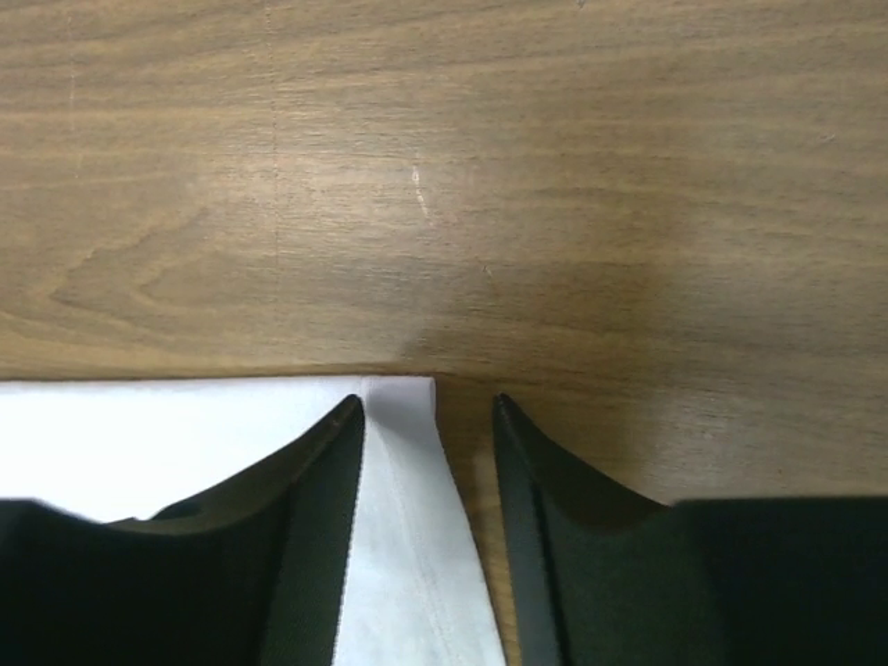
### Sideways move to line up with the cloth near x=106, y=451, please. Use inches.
4.8 in to the left.

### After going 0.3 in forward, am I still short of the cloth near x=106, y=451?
Yes.

